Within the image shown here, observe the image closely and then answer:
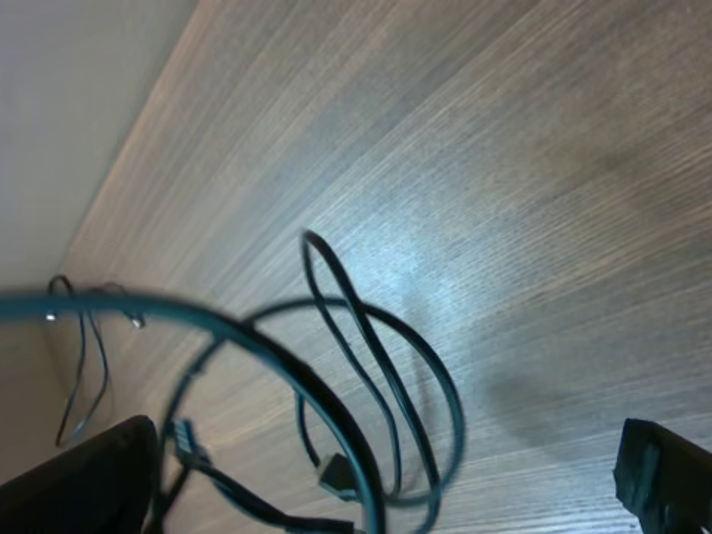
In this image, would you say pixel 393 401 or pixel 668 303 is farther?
pixel 393 401

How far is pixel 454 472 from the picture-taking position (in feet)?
1.146

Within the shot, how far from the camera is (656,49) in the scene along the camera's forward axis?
0.221m

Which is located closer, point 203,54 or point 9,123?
point 203,54

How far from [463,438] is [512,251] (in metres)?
0.142

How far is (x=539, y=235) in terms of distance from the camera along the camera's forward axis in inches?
10.89

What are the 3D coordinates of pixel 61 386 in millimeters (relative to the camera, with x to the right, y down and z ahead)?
(-537, 219, 924)

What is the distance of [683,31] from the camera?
8.37 inches

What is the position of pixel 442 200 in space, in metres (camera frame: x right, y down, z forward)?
(0.058, -0.044, 0.317)

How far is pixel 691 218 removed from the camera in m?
0.223

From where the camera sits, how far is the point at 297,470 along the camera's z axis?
1.582 feet

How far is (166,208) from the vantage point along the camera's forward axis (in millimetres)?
563

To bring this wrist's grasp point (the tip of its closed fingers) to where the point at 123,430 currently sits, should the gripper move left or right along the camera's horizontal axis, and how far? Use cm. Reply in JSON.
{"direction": "left", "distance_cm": 4.8}

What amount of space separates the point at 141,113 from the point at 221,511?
481 mm

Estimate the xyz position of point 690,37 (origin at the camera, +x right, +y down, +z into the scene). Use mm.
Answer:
(157, -108, 211)

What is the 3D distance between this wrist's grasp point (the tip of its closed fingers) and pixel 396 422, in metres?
0.299

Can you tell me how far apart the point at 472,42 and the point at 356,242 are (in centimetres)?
16.4

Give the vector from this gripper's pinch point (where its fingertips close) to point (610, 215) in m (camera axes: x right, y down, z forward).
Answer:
(0.129, -0.062, 0.153)

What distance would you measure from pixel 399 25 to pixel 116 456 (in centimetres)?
31.0

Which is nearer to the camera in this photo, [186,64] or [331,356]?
[331,356]

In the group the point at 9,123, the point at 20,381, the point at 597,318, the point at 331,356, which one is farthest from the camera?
the point at 20,381

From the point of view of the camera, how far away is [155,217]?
58.4 cm

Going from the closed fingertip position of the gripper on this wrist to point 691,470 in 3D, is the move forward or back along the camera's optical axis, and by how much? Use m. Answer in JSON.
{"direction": "back", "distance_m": 0.024}

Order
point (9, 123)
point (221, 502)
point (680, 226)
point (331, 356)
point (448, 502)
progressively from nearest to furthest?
point (680, 226), point (448, 502), point (331, 356), point (9, 123), point (221, 502)

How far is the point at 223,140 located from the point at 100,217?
31.6 cm

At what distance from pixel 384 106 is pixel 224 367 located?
0.342 metres

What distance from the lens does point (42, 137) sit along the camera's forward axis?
0.547 m
